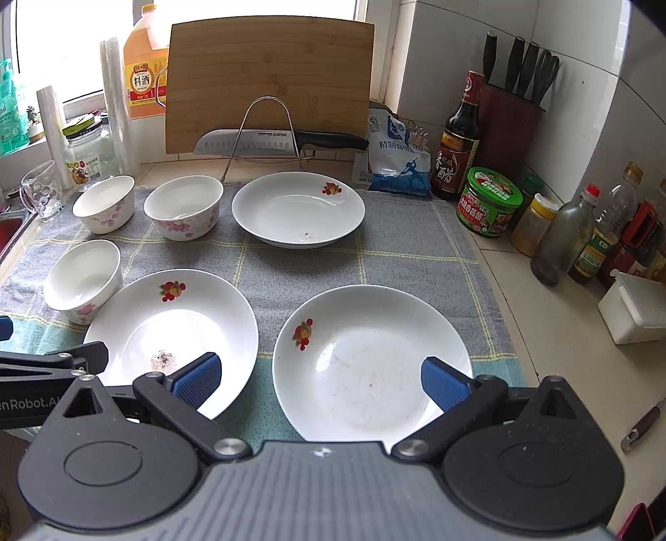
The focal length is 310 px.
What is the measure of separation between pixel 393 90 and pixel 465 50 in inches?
6.92

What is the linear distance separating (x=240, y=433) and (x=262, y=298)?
0.149 m

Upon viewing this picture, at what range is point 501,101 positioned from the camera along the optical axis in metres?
0.394

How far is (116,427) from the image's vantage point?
5.3 cm

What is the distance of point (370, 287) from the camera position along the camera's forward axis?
31.5 centimetres

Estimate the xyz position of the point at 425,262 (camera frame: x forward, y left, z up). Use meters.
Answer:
(0.399, -0.138, 0.029)

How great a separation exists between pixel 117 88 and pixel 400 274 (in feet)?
1.896

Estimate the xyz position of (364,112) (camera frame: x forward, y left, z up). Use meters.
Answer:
(0.475, -0.074, 0.295)

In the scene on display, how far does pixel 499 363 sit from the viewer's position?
0.296 meters

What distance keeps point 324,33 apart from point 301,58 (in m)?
0.062

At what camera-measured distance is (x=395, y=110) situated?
527mm

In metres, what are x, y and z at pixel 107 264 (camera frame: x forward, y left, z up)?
(0.314, 0.262, 0.024)

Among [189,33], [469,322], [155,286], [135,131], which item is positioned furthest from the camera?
[135,131]

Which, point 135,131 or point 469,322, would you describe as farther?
point 135,131

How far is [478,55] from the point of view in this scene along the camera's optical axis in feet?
1.346

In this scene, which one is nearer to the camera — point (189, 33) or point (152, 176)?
point (189, 33)

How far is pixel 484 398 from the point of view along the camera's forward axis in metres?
0.073

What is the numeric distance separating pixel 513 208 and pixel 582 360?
0.844 feet

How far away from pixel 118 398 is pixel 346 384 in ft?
0.723

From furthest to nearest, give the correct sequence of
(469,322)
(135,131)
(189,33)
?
(135,131), (189,33), (469,322)

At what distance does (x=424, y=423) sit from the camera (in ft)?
0.799

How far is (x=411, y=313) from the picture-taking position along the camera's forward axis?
1.016 feet

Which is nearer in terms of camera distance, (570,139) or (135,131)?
(570,139)
